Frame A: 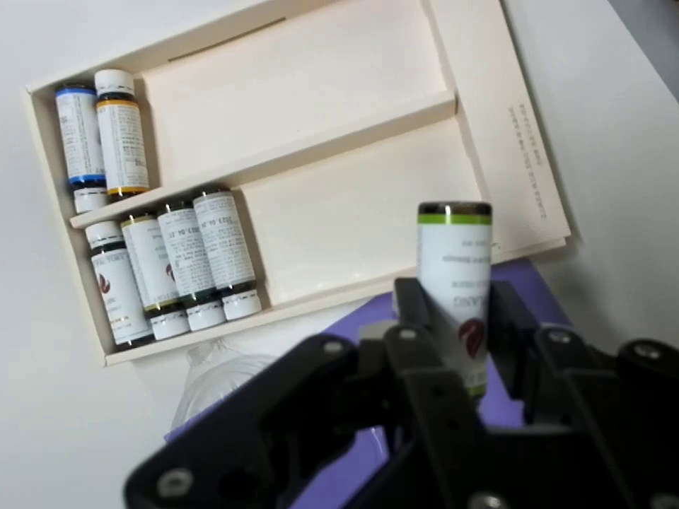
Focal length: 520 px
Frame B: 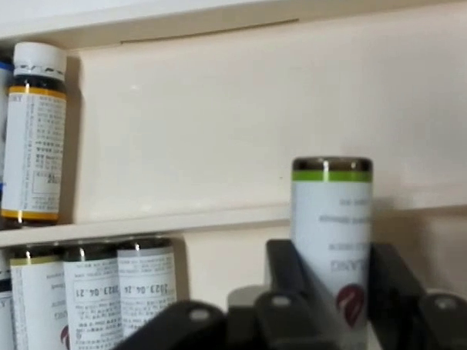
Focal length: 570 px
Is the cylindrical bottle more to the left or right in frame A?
left

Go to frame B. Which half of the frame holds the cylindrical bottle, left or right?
left

